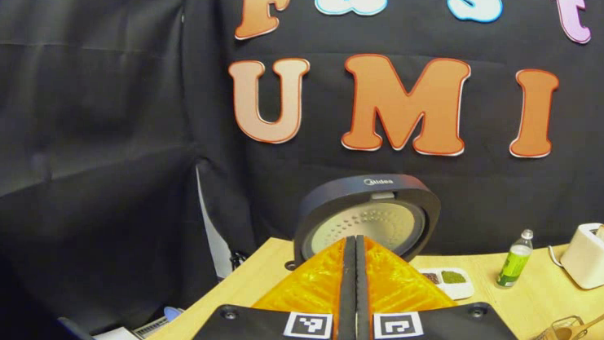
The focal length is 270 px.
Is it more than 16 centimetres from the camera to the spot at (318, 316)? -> No.
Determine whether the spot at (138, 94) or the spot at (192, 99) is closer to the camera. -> The spot at (138, 94).
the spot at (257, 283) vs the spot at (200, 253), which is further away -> The spot at (200, 253).
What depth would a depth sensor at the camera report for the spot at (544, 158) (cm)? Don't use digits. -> Fifty-one centimetres.
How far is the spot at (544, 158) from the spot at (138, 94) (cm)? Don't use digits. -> One hundred thirty-three centimetres.
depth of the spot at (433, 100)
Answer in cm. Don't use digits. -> Sixty-three centimetres.
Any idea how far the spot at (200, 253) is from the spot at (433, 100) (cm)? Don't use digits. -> One hundred twenty centimetres.
